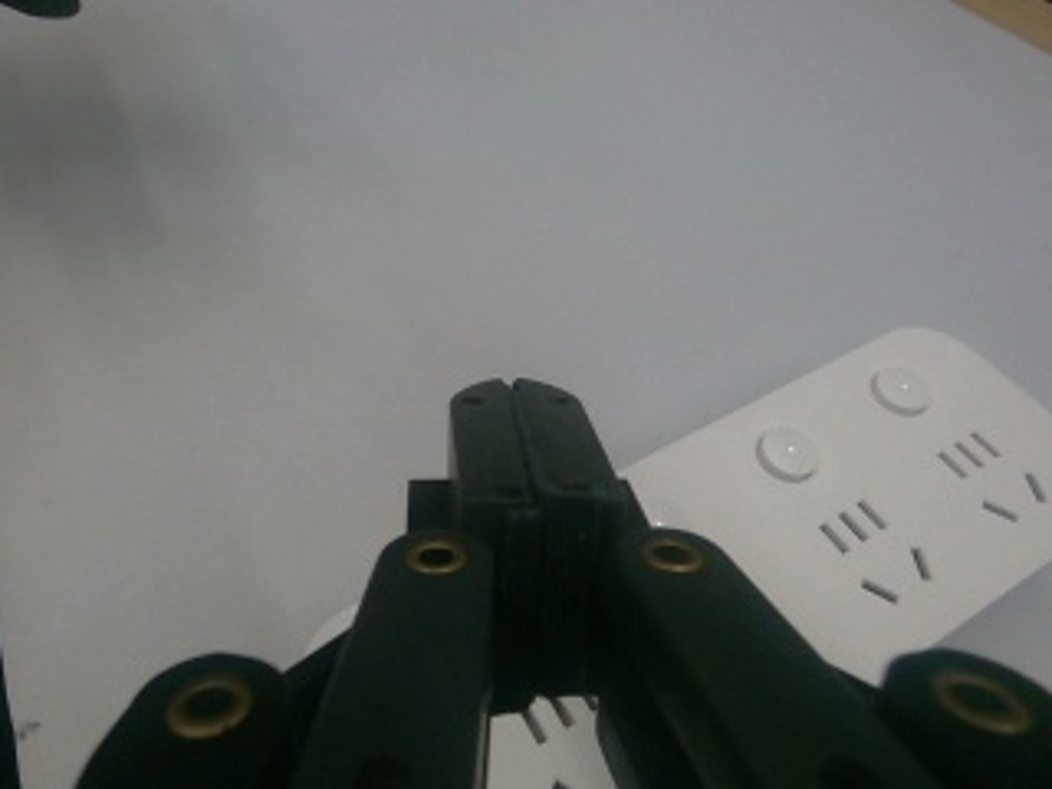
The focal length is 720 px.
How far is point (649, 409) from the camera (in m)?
0.227
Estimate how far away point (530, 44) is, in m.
0.355
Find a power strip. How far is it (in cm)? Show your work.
Position in the image: (889, 478)
Opposite edges: (800, 381), (967, 618)
Size in the image = √((967 - 800)² + (618 - 381)²) = 290 px
Actual size ≈ 6.7 cm
Depth = focal length × actual size / size in the image = 720 × 6.7 / 290 = 16.6 cm
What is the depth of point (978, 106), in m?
0.337
